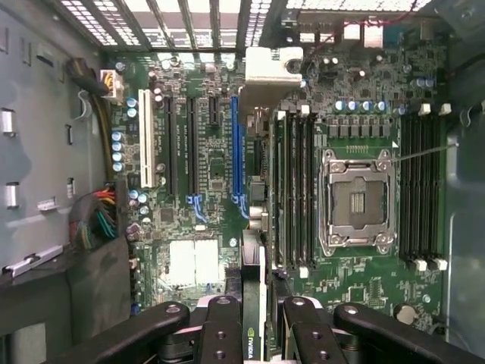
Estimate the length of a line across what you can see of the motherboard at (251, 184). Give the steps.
True span ≈ 30.6 cm
Edges: (126, 184), (442, 184)
Apparent span = 442 − 126 = 316 px
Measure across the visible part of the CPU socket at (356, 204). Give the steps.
True span ≈ 8.4 cm
Edges: (356, 160), (356, 246)
Apparent span = 246 − 160 = 86 px
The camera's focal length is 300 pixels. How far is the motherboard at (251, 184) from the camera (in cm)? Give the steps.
Distance = focal length × true span / apparent span = 300 × 30.6 / 316 = 29.1 cm
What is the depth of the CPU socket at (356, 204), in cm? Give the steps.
Distance = focal length × true span / apparent span = 300 × 8.4 / 86 = 29.3 cm
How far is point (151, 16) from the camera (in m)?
0.214
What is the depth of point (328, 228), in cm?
28.7
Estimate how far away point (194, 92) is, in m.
0.277
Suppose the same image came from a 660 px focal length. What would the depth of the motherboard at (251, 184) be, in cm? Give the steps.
Distance = focal length × true span / apparent span = 660 × 30.6 / 316 = 63.9 cm
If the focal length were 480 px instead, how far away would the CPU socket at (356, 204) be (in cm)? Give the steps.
Distance = focal length × true span / apparent span = 480 × 8.4 / 86 = 46.9 cm
